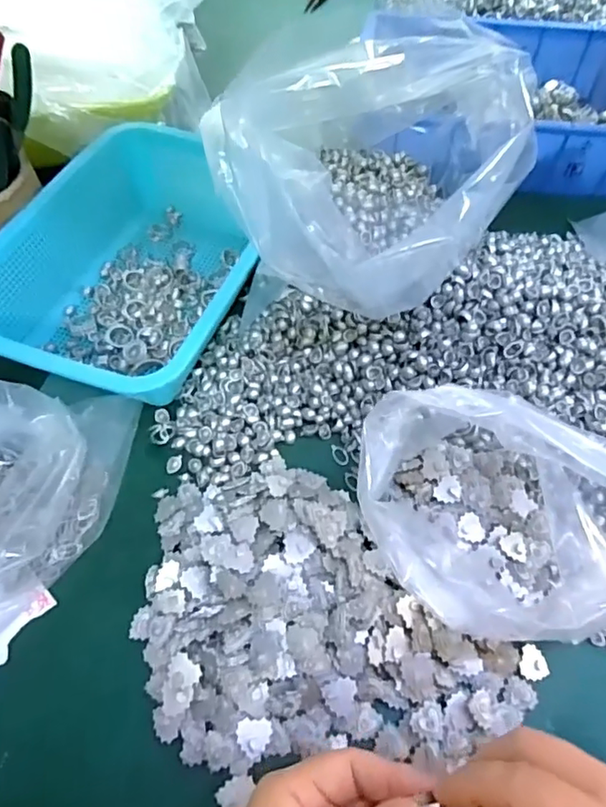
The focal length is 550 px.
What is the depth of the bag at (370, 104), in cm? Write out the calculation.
Edge pixels: (203, 147), (537, 147)
Physical size: about 28.9 cm
Apparent size = 537 - 203 = 334 px
Depth = focal length * physical size / apparent size = 550 * 28.9 / 334 = 47.6 cm
